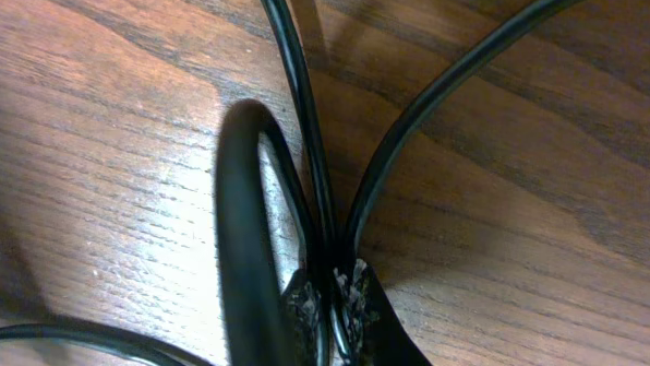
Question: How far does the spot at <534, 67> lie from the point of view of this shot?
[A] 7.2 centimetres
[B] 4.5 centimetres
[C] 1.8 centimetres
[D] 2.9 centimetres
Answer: A

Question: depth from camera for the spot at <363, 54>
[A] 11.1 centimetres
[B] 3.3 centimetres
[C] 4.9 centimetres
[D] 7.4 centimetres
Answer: D

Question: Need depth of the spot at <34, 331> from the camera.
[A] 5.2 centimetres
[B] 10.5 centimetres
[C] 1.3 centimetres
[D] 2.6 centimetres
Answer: B

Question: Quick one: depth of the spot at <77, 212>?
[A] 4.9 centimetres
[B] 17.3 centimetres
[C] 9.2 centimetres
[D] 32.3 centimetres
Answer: C

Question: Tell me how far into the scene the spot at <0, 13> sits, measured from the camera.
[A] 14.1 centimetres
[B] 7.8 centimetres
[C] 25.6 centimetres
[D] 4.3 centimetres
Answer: B

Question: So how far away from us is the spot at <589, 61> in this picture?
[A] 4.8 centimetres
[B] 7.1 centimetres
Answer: B

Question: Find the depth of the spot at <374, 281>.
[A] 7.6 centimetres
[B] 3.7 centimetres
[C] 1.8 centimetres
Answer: A

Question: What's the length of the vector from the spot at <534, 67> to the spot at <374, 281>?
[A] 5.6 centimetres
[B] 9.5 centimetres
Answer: A

